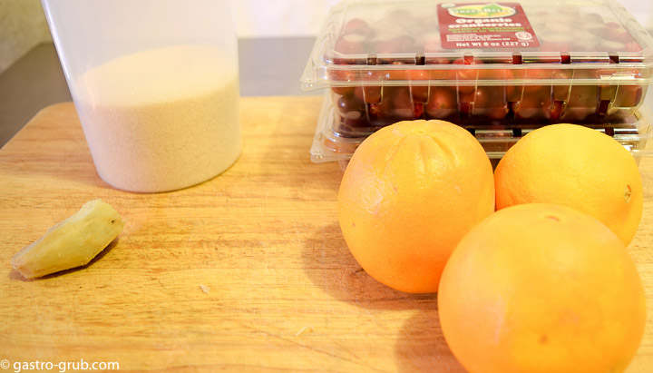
teleop here, will the navel orange at (x=414, y=200) fit between the pads at 0.097 meters open?
Answer:
Yes.
teleop here, will the ginger root piece fit between the pads at 0.045 meters open?
Answer:
Yes.
I want the one farther from the camera, the ginger root piece or the navel orange at (x=414, y=200).
Answer:
The ginger root piece is the more distant one.
how far apart the ginger root piece at (x=71, y=241) and the navel orange at (x=414, y=200)
Answer:
Roughly 0.178 meters.
